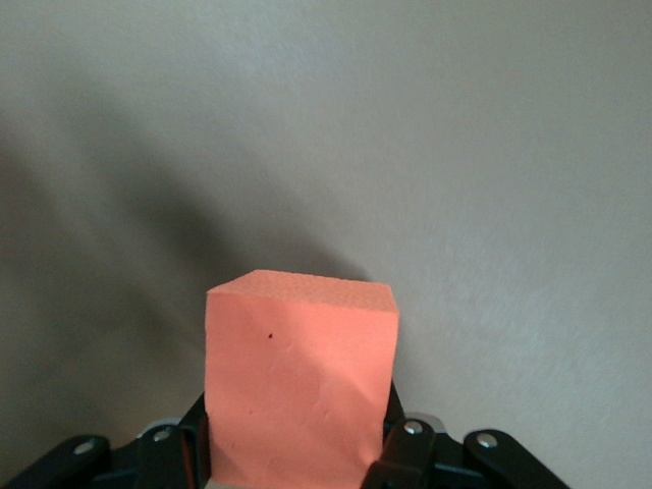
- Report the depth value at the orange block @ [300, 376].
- approximately 0.117 meters
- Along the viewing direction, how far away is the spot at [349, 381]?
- approximately 0.116 meters
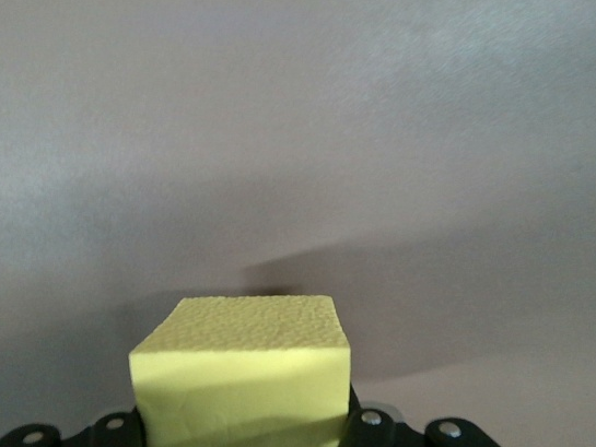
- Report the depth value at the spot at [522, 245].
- approximately 0.200 meters
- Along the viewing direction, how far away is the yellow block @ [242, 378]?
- approximately 0.108 meters
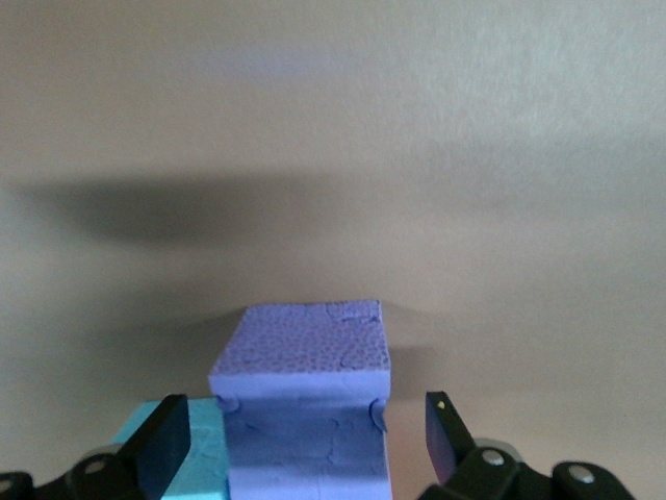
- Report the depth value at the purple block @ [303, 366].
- approximately 0.134 meters
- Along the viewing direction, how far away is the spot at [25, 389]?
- approximately 0.207 meters
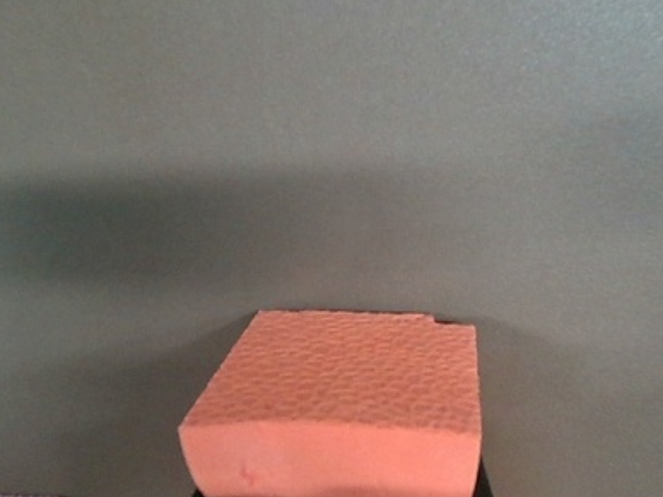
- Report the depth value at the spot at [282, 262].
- approximately 0.180 meters
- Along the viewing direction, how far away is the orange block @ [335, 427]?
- approximately 0.122 meters
